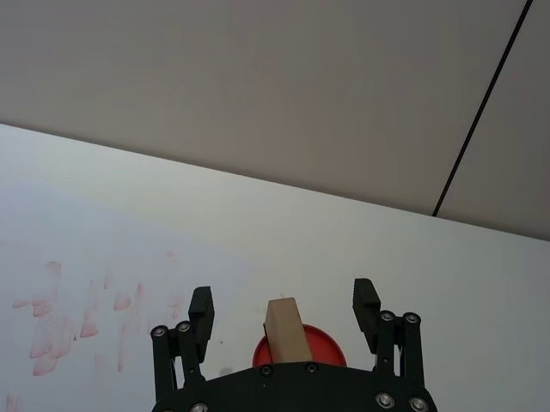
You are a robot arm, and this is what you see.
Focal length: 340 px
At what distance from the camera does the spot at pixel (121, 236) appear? The image puts the spot at pixel (121, 236) at a depth of 32.6 cm.
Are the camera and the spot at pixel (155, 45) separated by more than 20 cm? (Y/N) Y
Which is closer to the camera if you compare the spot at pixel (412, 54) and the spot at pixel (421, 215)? In the depth comparison of the spot at pixel (412, 54) and the spot at pixel (421, 215), the closer one is the spot at pixel (412, 54).
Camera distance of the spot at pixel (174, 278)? The z-distance from the camera to the spot at pixel (174, 278) is 29.6 cm.
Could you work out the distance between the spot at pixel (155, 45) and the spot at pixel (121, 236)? A straight line from the spot at pixel (155, 45) to the spot at pixel (121, 236) would be 23.3 cm long.
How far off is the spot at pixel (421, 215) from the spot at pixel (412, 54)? The direct distance between the spot at pixel (412, 54) and the spot at pixel (421, 215) works out to 18.2 cm.
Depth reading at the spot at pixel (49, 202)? The spot at pixel (49, 202) has a depth from the camera of 35.2 cm.
